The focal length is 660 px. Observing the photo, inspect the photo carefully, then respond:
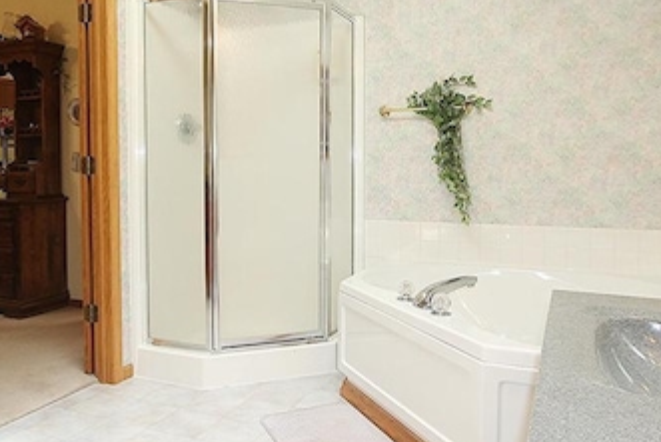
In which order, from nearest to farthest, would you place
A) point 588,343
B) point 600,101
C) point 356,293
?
point 588,343 → point 356,293 → point 600,101

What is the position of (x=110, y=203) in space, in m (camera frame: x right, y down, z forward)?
(-1.03, -0.09, 3.01)

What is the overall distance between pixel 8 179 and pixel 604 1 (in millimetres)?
3984

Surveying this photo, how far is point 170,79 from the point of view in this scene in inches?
125

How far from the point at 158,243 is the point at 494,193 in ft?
6.04

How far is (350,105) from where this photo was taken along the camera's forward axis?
3.70 meters

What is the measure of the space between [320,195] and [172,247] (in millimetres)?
815

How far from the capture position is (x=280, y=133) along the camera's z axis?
333cm

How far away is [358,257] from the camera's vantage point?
12.6 feet

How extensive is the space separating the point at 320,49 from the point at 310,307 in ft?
4.41

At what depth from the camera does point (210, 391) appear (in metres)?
3.09

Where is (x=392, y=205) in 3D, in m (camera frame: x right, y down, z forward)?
(0.35, -0.10, 3.80)

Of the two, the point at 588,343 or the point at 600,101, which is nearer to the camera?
the point at 588,343

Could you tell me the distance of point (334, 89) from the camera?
353 cm

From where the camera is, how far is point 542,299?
133 inches

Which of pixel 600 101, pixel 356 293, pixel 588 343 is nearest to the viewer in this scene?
pixel 588 343

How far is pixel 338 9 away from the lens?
11.5 ft

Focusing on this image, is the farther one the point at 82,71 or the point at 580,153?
the point at 580,153

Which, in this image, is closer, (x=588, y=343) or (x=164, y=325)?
(x=588, y=343)

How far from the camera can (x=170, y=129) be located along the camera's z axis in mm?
3184

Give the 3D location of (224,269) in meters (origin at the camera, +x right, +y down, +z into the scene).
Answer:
(-0.53, 0.23, 3.23)

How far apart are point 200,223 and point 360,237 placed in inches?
40.6

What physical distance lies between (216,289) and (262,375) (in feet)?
1.57
